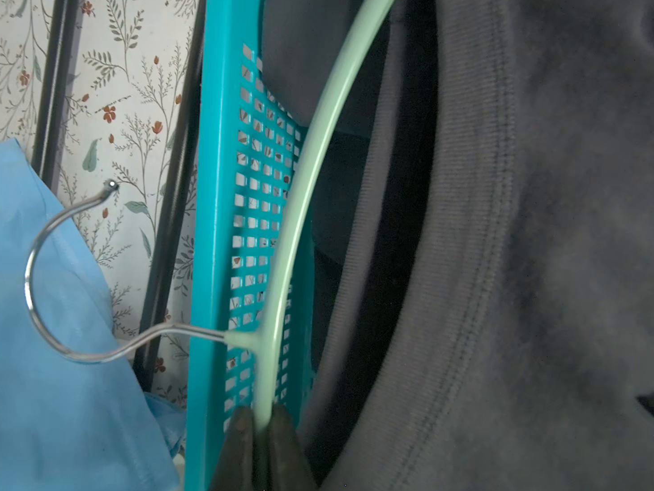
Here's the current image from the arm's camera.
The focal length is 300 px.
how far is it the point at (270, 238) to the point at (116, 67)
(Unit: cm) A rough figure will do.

about 24 centimeters

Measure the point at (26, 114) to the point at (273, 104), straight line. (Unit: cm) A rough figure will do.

about 32 centimeters

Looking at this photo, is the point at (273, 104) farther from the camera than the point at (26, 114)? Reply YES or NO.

NO

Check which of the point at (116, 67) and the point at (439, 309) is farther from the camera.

the point at (116, 67)

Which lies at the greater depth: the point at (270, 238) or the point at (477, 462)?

the point at (270, 238)

